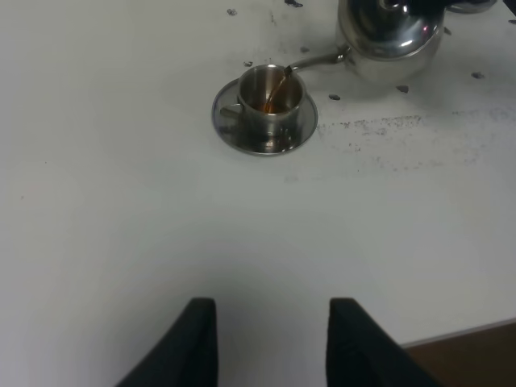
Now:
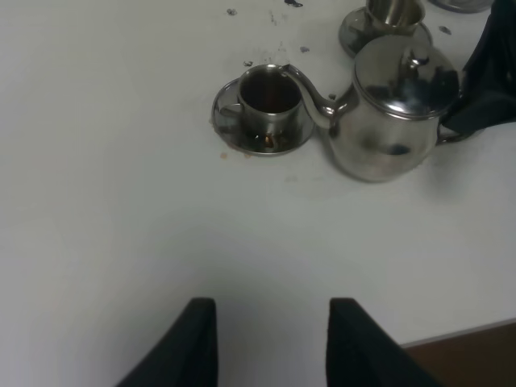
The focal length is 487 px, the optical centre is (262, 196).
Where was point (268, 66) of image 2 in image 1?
[268, 66]
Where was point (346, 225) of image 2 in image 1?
[347, 225]
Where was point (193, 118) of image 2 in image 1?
[193, 119]
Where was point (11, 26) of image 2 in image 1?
[12, 27]
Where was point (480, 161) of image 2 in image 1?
[480, 160]
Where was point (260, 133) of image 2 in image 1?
[261, 133]
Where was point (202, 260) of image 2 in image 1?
[203, 260]
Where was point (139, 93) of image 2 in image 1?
[139, 94]
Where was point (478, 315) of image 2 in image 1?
[479, 314]
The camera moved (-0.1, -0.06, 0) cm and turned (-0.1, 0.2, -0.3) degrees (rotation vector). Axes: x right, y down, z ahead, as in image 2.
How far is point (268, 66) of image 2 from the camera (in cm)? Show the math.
Match in image 1: (268, 66)
Lens distortion: small
With the camera's turn undone = (268, 66) rotated by (0.1, -0.2, 0.3) degrees = (267, 65)
Disparity in x = 267 − 268 = -1 px, too small to triangulate
Depth by eye ≈ 42.7 cm
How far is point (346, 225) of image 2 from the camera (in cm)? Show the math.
Match in image 1: (347, 225)
Lens distortion: small
With the camera's turn undone = (347, 225) rotated by (0.1, -0.2, 0.3) degrees = (345, 225)
Disparity in x = 345 − 346 = -1 px, too small to triangulate
Depth by eye ≈ 39.6 cm
